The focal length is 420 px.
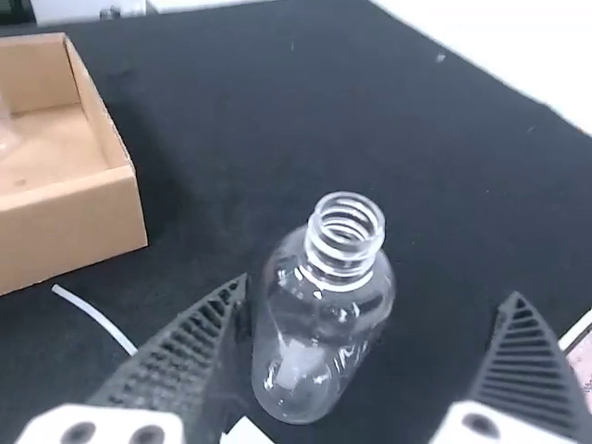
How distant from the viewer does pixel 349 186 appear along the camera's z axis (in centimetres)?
25.8

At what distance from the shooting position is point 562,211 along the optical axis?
0.872ft

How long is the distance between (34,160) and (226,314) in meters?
0.189

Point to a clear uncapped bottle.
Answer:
(328, 306)

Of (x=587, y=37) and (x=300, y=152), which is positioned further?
(x=587, y=37)

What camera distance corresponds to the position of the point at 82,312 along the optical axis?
0.626ft

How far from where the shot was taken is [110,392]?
0.083m

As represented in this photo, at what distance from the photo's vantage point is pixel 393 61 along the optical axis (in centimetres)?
35.8

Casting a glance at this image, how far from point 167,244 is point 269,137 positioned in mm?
104

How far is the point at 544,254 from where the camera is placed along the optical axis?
0.792ft

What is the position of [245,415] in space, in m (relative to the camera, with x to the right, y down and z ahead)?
(-0.018, 0.081, 0.172)

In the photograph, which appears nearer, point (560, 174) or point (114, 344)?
point (114, 344)

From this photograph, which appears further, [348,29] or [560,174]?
[348,29]

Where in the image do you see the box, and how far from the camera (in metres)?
(65, 204), 0.171 metres

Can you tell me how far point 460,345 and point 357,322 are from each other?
10.3 centimetres

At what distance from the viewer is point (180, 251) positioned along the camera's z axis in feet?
0.709

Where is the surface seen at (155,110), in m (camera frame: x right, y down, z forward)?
(-0.091, -0.071, 0.285)

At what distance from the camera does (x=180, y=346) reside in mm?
98

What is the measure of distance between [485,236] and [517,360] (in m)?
0.172
